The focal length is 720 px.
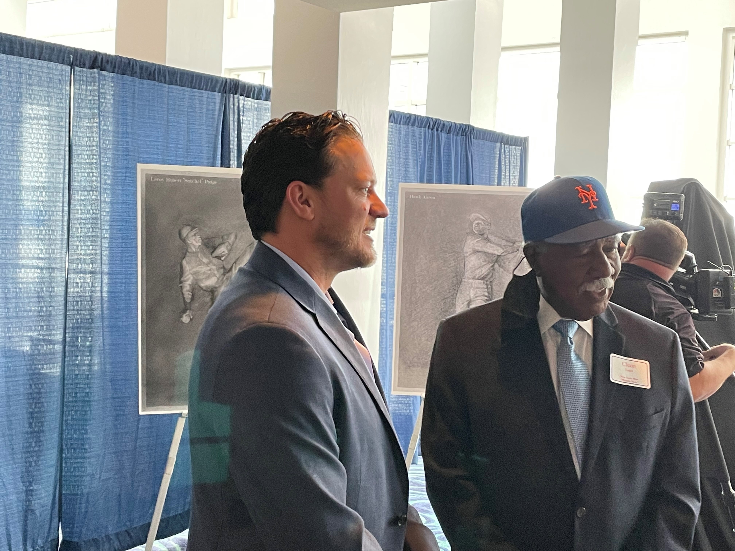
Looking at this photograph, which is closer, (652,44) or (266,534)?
(266,534)

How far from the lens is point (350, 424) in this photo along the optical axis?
1234 millimetres

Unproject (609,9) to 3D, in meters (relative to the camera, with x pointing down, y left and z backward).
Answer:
(-0.96, -0.88, -2.61)

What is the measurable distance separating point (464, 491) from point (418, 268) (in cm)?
153

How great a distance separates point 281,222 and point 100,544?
2.58 meters

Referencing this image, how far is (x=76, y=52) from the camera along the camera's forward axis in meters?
3.18

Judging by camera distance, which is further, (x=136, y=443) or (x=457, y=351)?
(x=136, y=443)

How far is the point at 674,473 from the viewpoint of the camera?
1.51 metres

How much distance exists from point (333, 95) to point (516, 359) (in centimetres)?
117

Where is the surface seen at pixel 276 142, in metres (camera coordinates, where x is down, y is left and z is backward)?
(-0.26, 0.17, -1.38)

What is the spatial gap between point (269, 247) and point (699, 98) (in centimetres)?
581

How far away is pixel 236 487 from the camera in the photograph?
118 centimetres

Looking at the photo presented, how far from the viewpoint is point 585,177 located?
61.9 inches

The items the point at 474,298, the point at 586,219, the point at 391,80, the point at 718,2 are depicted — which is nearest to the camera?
the point at 586,219

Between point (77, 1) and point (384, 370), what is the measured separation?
684 centimetres

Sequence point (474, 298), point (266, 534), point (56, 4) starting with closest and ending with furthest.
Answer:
point (266, 534), point (474, 298), point (56, 4)

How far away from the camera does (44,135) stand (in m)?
3.11

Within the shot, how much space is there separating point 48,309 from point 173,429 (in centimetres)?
87

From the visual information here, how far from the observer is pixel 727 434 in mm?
2098

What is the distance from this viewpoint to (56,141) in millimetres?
3150

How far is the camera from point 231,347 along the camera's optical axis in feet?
3.82

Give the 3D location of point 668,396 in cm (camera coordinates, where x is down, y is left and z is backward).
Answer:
(26, -64, -154)

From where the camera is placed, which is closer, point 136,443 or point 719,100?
point 136,443
